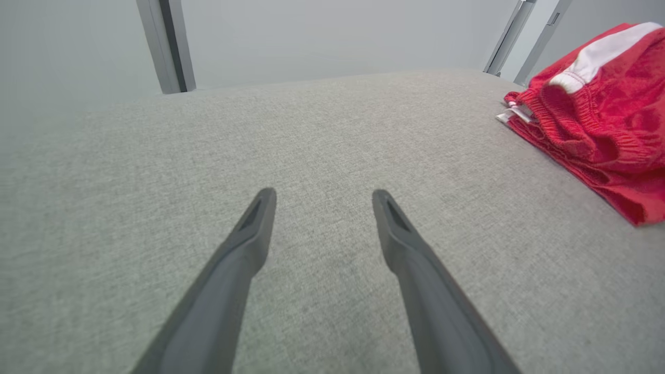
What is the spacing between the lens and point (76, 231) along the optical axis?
0.392 ft

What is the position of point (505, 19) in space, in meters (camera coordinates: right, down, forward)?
(0.583, -0.534, 0.830)

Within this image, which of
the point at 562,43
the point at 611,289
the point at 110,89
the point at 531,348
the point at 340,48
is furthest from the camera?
the point at 562,43

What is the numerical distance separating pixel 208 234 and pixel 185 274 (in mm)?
22

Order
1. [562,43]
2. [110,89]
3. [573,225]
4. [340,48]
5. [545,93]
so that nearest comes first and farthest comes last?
1. [573,225]
2. [545,93]
3. [110,89]
4. [340,48]
5. [562,43]

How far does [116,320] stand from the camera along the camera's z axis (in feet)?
0.313

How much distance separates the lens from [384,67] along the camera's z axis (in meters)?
0.713

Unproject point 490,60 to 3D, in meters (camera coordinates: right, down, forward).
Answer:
(0.591, -0.442, 0.935)

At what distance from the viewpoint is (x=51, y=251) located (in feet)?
0.364

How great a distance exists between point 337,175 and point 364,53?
23.07 inches

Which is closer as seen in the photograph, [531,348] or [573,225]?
[531,348]

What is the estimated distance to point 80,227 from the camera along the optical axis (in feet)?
0.399

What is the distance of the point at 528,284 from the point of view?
134mm

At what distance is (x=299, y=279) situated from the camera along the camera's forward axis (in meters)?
0.118

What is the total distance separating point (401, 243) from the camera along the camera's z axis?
0.078 meters

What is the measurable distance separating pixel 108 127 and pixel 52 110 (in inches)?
14.95

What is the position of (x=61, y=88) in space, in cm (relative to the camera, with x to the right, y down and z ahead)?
(-44.7, -14.9, 39.7)

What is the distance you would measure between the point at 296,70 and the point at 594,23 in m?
0.832

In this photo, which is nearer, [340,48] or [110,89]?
[110,89]

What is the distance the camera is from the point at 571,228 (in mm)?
171

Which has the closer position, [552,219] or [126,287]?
[126,287]

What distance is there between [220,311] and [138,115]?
0.215 m

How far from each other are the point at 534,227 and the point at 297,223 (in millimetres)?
155
